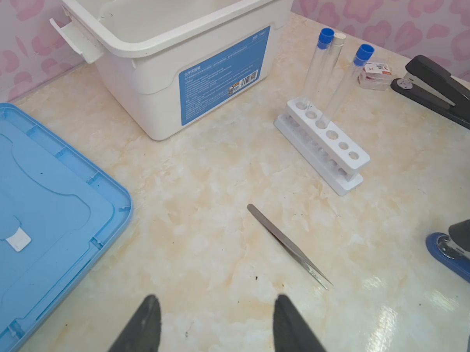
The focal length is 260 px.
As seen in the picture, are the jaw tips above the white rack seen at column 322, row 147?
No.
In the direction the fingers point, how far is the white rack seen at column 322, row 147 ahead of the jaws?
Close to 0.279 m.
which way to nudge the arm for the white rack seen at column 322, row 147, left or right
Should be right.
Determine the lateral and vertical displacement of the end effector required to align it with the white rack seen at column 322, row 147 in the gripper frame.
Move the gripper 0.160 m right and 0.066 m down.
